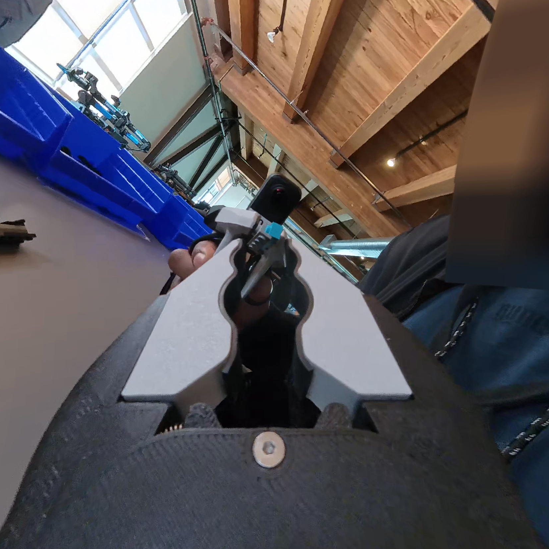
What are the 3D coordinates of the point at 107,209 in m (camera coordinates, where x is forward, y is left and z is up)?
(0.491, 0.314, 0.122)

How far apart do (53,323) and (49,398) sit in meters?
0.066

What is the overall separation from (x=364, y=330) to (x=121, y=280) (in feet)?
1.056

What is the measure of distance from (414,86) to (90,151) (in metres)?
3.090

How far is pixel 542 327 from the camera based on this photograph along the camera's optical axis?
0.637 feet

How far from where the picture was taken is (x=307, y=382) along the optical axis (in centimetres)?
7.3

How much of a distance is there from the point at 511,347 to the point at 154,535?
9.74 inches

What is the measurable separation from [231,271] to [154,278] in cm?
35.0

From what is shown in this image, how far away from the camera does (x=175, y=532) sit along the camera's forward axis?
0.041 meters

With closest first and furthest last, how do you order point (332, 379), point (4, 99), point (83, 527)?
point (83, 527)
point (332, 379)
point (4, 99)

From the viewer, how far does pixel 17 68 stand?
0.480 m

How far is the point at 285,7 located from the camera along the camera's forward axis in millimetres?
3288

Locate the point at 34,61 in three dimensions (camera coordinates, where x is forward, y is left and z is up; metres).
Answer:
(2.624, 2.464, 2.179)

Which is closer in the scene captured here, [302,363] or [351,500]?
[351,500]

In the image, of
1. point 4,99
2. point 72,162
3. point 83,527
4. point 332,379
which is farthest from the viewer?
point 4,99

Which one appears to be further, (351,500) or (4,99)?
(4,99)

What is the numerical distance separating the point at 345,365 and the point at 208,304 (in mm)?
47

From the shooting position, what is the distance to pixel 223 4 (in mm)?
3753

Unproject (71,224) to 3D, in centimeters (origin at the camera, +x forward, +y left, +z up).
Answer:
(34.3, 26.9, 6.6)

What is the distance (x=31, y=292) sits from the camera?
0.198 m

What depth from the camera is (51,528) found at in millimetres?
41

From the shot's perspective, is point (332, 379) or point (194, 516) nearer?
point (194, 516)

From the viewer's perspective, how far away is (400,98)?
112.00 inches
